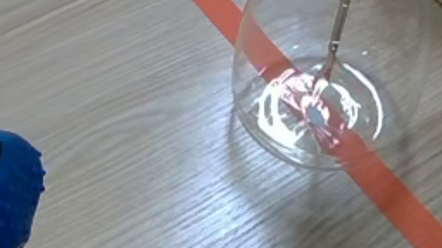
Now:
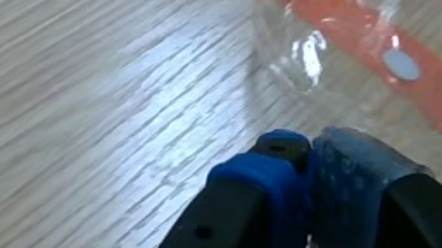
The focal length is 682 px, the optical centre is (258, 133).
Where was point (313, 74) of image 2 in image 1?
[263, 115]
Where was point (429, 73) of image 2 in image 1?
[328, 118]
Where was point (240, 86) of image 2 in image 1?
[225, 116]
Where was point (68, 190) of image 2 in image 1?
[129, 153]
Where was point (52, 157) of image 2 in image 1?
[124, 136]
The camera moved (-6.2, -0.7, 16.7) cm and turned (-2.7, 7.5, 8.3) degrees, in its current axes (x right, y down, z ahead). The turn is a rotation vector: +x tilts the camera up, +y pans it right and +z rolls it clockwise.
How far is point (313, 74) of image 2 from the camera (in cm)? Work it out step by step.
Same point in image 1: (263, 115)
Lens distortion: small
With the camera's turn undone = (263, 115) rotated by (2.7, -7.5, -8.3) degrees = (168, 89)
Disparity in x = 168 - 313 = -145 px
Pixels from centre = 168 - 258 = -90 px
Depth = (focal length * move right - pixels from centre * move ahead) / disparity = (682 * (-6.2) - (-90) * 16.7) / (-145) = (-4228.4 - (-1503)) / (-145) = -2725.4 / (-145) = 18.8 cm
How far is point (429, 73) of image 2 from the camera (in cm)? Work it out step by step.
Same point in image 1: (328, 118)
Lens distortion: small
With the camera's turn undone = (328, 118) rotated by (2.7, -7.5, -8.3) degrees = (234, 83)
Disparity in x = 234 - 429 = -195 px
Pixels from centre = 234 - 258 = -24 px
Depth = (focal length * move right - pixels from centre * move ahead) / disparity = (682 * (-6.2) - (-24) * 16.7) / (-195) = (-4228.4 - (-400.8)) / (-195) = -3827.6 / (-195) = 19.6 cm
